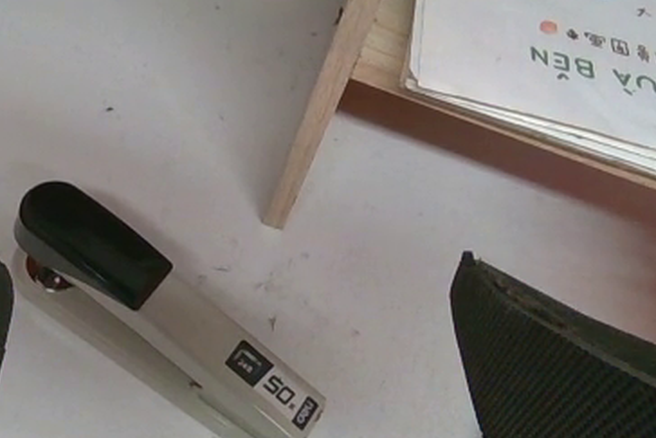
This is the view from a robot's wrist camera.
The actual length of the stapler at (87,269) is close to 0.140m.
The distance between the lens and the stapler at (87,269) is 0.272m.
